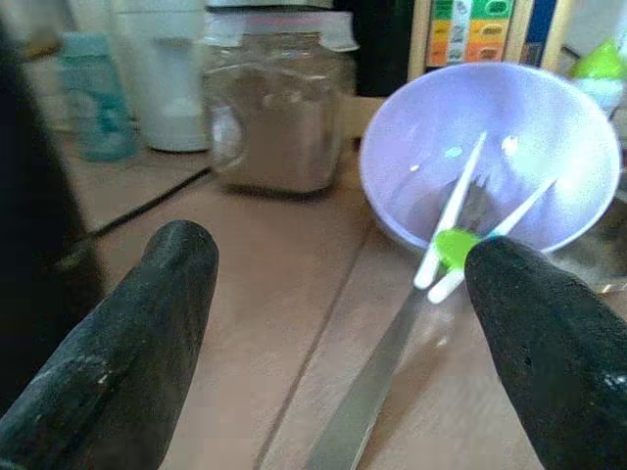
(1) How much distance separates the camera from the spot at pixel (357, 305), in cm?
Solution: 23.0 cm
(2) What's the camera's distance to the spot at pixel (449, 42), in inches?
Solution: 14.4 in
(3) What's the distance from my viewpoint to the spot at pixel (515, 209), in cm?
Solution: 26.2 cm
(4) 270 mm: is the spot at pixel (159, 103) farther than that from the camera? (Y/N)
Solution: Y
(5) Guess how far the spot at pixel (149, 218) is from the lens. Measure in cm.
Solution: 31.9 cm
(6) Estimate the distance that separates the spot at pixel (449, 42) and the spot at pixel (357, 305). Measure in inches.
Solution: 11.0 in
